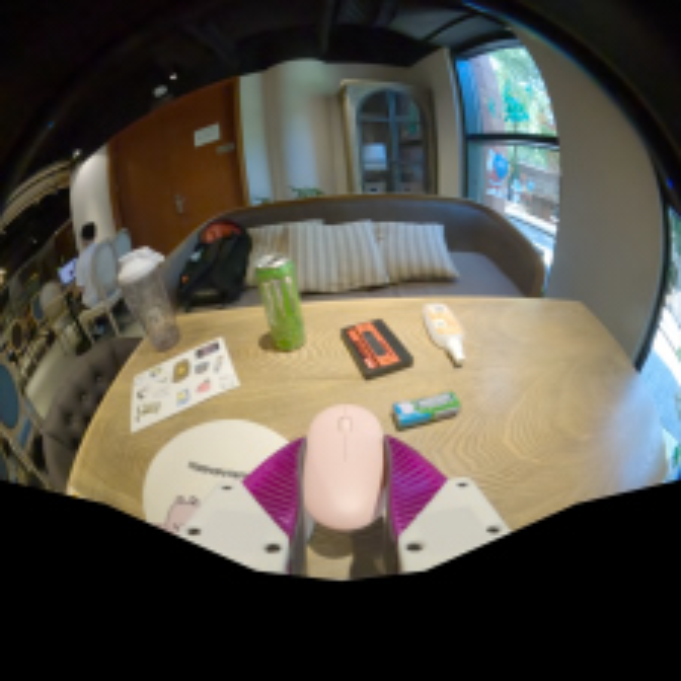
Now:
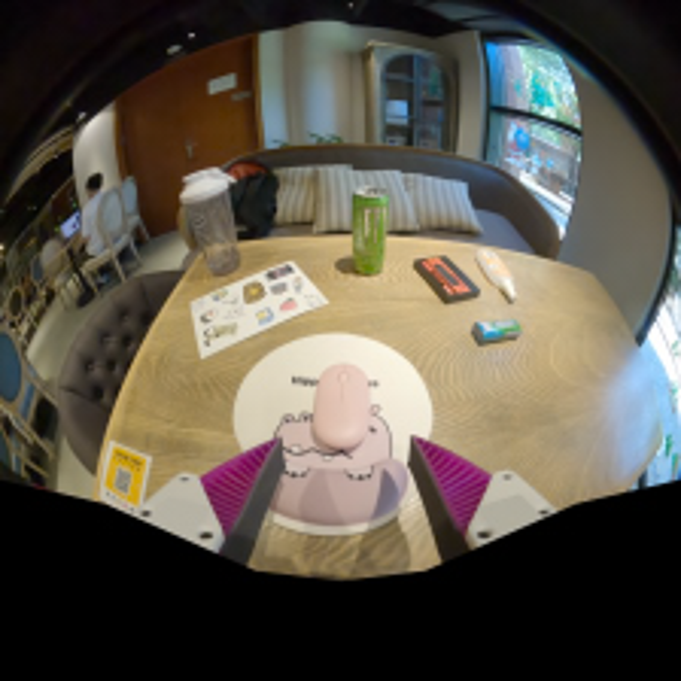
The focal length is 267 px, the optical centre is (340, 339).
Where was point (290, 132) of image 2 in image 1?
[273, 185]
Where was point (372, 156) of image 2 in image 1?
[343, 208]
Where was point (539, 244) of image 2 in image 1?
[523, 281]
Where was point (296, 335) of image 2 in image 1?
[202, 420]
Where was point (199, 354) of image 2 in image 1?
[130, 428]
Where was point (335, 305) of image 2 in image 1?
[246, 387]
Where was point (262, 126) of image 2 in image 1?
[247, 179]
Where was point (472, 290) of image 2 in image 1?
[403, 359]
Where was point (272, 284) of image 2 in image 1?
[197, 363]
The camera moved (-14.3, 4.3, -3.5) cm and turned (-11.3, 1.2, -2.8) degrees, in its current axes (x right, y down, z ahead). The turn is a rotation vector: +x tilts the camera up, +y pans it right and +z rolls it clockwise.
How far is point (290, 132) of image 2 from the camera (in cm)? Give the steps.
Match in image 1: (273, 185)
Lens distortion: too large to triangulate
Depth by eye ≈ 204.1 cm
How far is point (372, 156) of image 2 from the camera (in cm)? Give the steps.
Match in image 1: (343, 208)
Lens distortion: too large to triangulate
Depth by eye ≈ 118.7 cm
